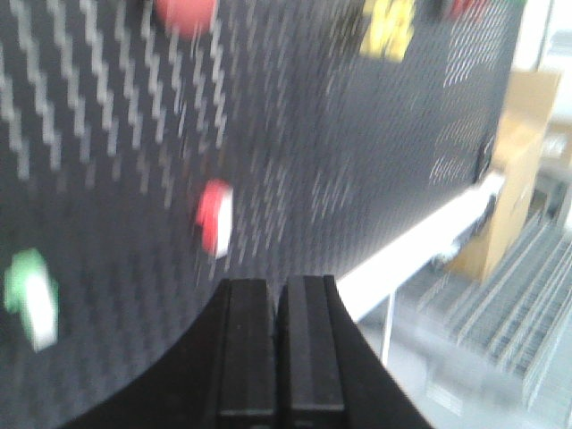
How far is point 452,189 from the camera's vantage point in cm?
69.1

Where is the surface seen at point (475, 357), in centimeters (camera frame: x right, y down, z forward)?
(61.2, 49.8, 136.4)

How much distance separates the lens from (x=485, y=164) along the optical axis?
76.0cm

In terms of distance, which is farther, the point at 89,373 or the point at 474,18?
the point at 474,18

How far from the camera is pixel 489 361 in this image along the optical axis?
4.391 feet

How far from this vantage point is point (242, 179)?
349 mm

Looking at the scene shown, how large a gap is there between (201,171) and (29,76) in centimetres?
12.5

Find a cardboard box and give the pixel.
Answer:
(514, 171)

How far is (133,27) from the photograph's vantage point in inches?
9.81

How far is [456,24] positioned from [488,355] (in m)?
1.15

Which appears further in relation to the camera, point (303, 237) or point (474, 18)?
point (474, 18)

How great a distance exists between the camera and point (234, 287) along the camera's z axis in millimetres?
103

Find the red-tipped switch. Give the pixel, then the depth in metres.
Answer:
[215, 217], 0.318 metres

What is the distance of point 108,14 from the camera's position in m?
0.24

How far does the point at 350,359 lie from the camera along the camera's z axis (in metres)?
0.08

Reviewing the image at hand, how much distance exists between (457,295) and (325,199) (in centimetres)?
125.3

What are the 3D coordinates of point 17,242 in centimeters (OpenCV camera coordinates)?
(-13.9, 2.5, 24.0)

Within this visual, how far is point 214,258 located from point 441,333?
1.27 meters

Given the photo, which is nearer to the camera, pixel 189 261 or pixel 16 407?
pixel 16 407
